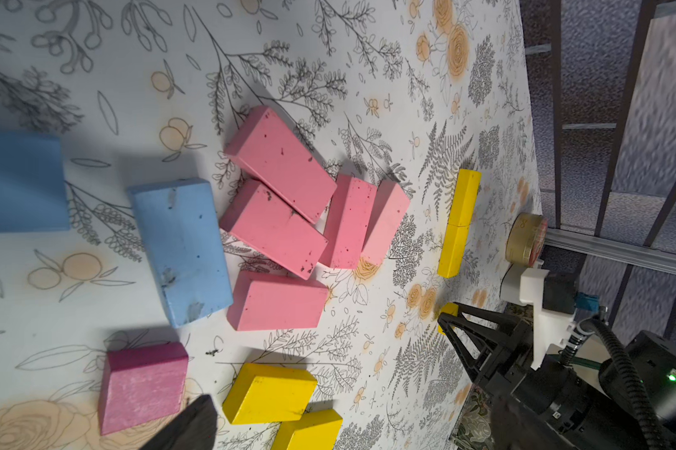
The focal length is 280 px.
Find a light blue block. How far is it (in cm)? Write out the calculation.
Location: (174, 207)
Edges: (167, 182), (203, 316)
Apparent span = √((203 − 167)² + (316 − 182)²) = 139 px
Real span ≈ 6.1 cm
Depth = focal length × real span / apparent span = 280 × 6.1 / 139 = 12.3 cm
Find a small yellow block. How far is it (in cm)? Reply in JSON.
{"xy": [467, 189], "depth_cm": 31.4}
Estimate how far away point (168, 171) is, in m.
0.124
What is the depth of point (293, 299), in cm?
17.7
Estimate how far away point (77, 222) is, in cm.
10.8
